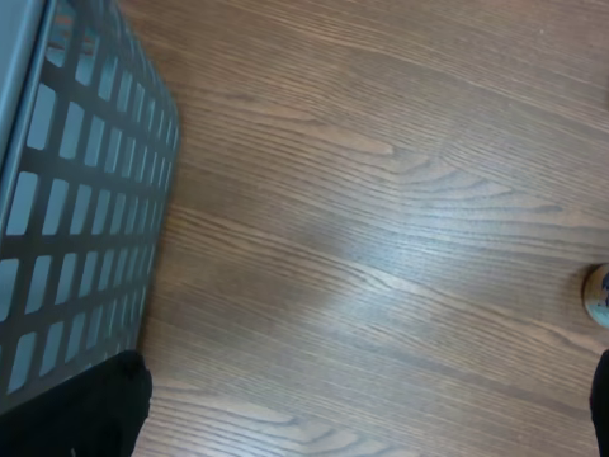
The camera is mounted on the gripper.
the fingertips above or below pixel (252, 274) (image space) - below
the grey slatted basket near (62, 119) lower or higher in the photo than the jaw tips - higher
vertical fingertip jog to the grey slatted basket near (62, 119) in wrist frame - up: 0.038 meters
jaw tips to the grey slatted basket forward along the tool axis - 0.104 meters
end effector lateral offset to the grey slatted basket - left: 0.121 meters
